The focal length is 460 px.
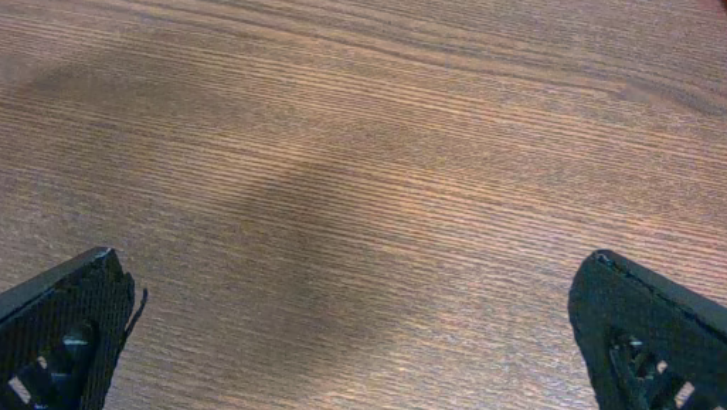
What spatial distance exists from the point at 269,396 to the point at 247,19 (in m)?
0.19

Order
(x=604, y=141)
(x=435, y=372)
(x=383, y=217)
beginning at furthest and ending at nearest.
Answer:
1. (x=604, y=141)
2. (x=383, y=217)
3. (x=435, y=372)

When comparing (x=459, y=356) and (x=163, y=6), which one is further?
(x=163, y=6)

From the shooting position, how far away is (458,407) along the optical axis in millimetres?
179

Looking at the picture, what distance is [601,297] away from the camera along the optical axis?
0.09 metres

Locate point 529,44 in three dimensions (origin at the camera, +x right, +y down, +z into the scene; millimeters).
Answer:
(91, -88, 253)

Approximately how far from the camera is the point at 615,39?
0.26 m

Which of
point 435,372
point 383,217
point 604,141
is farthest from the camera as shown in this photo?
point 604,141

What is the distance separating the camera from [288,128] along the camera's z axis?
0.731 feet

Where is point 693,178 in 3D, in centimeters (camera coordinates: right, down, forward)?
(16.0, -1.3, 22.5)

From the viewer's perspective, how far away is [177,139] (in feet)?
0.71

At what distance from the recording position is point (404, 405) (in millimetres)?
178

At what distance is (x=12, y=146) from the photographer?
0.688 ft

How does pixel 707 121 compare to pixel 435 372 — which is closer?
pixel 435 372

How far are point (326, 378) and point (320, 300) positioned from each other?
0.03 metres

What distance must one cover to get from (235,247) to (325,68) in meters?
0.10

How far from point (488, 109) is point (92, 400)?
0.20m

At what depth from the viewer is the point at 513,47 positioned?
0.826 ft

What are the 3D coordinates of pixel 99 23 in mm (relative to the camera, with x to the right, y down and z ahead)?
(-143, -99, 242)

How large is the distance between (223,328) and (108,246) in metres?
0.06

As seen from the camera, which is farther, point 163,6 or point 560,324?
point 163,6

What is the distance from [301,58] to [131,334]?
15.3 cm

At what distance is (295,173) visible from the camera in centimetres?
21.4
